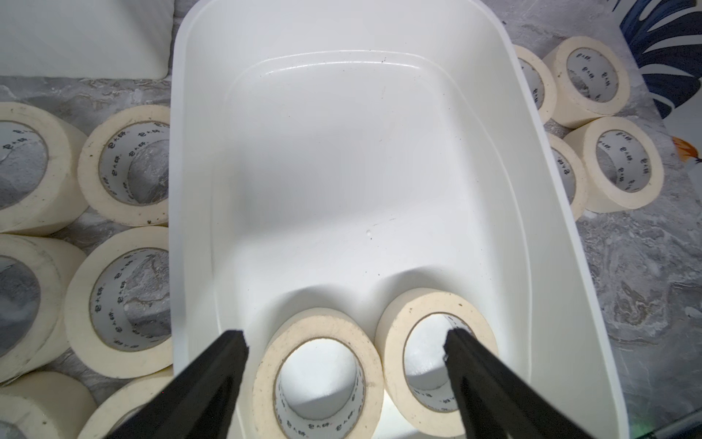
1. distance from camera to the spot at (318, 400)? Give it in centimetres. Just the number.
24.4
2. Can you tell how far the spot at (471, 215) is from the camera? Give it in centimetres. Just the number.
30.4
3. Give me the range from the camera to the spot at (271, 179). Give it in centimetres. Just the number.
28.0
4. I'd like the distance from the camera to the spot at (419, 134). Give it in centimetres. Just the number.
31.6
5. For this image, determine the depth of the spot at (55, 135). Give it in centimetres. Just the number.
22.6
